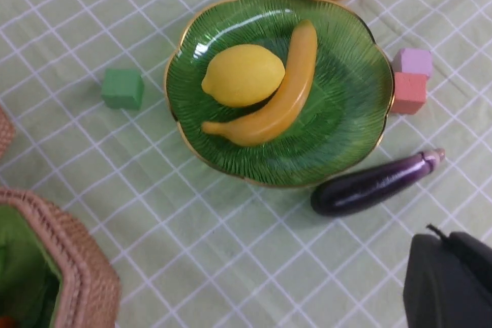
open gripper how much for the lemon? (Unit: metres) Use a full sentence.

Width-wise, the lemon comes in at 0.074 m.

